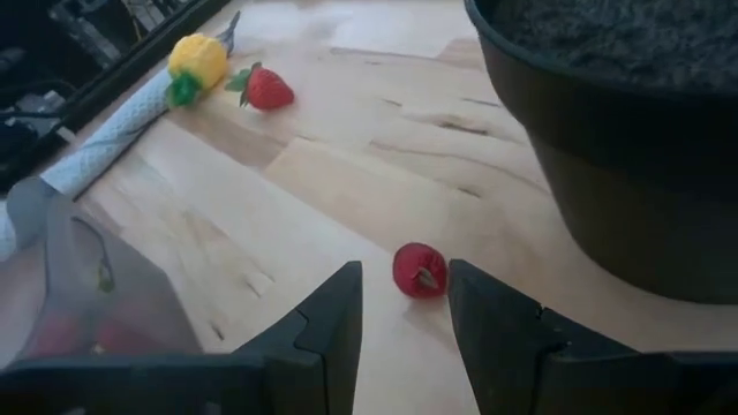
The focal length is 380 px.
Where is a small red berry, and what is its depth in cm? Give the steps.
Pixel: (419, 265)
Endpoints: (420, 243), (420, 297)
Size in pixels = 297 - 243 = 54 px
Real size ≈ 2.2 cm
Depth = focal length × real size / size in pixels = 380 × 2.2 / 54 = 15.5 cm
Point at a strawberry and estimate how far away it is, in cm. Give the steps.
Pixel: (268, 92)
Endpoints: (247, 82), (293, 100)
Size in pixels = √((293 - 247)² + (100 - 82)²) = 49 px
Real size ≈ 3.6 cm
Depth = focal length × real size / size in pixels = 380 × 3.6 / 49 = 27.9 cm
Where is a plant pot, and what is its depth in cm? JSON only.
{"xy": [637, 144], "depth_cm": 6.7}
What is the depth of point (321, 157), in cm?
23.7
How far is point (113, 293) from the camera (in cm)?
15.0
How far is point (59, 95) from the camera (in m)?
0.563
